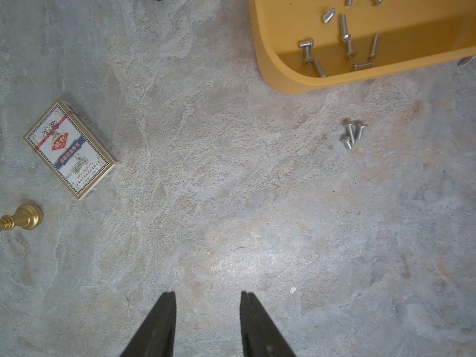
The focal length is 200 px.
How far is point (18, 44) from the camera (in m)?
0.23
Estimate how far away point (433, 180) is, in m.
0.23
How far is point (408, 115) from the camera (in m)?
0.22
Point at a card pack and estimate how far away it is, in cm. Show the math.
Pixel: (70, 149)
Endpoints: (51, 168), (92, 130)
Apparent size = sqrt((92 - 51)**2 + (168 - 130)**2) = 56 px
Physical size ~ 5.9 cm
Distance = focal length * physical size / apparent size = 200 * 5.9 / 56 = 21.1 cm
